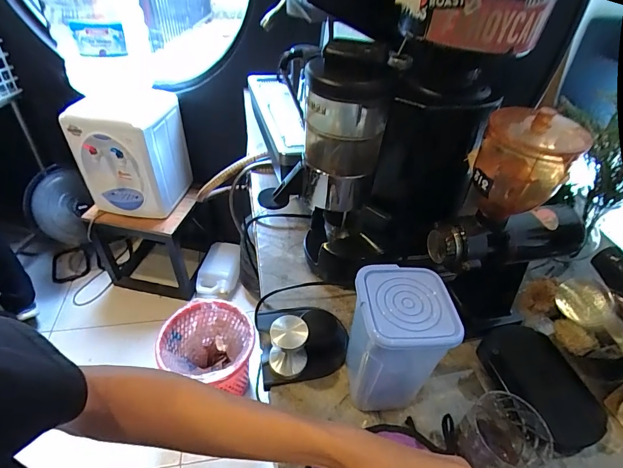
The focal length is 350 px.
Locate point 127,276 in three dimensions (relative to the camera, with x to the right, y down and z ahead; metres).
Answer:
(-0.928, 0.213, 1.784)

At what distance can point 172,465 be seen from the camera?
1.213m

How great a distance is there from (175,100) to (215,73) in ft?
0.698

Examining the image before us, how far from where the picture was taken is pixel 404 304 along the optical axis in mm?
400

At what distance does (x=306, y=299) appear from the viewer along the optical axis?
63.5 cm

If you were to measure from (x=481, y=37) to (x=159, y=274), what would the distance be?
177.0 cm

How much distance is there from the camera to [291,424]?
0.982 feet

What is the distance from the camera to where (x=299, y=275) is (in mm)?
679

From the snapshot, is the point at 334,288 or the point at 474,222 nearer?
the point at 474,222

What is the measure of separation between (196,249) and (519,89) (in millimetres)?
1728

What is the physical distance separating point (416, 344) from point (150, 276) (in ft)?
5.616

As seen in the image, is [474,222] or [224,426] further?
[474,222]

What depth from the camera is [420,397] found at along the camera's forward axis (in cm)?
51.6

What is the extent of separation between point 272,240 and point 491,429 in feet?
1.589

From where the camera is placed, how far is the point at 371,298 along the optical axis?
40.3cm

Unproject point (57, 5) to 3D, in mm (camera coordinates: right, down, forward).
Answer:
(-662, -593, 918)

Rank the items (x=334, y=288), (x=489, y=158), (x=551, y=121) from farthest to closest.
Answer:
(x=334, y=288) → (x=489, y=158) → (x=551, y=121)

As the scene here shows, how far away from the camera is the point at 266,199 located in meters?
0.584

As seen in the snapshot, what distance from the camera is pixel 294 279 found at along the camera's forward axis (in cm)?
67.2

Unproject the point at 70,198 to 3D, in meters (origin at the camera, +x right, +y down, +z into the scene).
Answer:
(-1.121, -0.165, 1.642)

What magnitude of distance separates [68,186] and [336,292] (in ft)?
5.189

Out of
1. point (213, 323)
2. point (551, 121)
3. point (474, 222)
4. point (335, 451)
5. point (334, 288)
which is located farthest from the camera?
point (213, 323)

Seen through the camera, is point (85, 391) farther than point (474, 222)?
No
